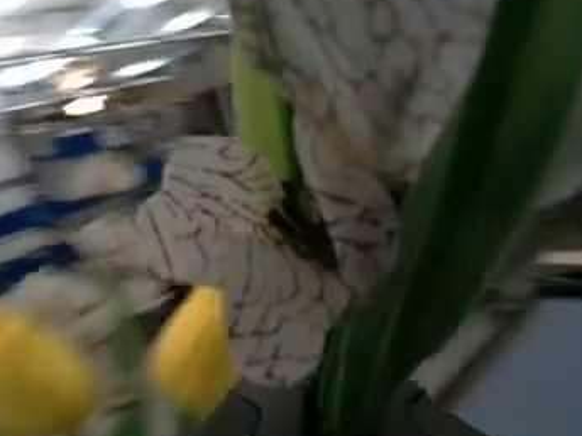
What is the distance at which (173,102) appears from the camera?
193.48 inches

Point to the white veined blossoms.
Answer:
(286, 269)

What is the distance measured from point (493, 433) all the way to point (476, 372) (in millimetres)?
122

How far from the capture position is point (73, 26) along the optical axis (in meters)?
4.621

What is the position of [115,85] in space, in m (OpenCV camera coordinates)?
(-1.505, -1.132, 4.720)

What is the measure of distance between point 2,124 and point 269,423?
4841 mm

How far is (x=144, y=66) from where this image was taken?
15.867ft

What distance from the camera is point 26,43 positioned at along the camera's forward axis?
4441 mm

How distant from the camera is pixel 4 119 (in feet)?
14.029

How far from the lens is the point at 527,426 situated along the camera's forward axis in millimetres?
544

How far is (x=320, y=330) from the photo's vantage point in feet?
0.252

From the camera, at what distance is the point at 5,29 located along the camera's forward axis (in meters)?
4.406

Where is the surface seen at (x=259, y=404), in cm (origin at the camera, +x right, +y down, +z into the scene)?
(-0.4, 2.4, 6.9)

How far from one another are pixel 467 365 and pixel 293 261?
26.03 inches

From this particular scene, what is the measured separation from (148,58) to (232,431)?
5.154 m
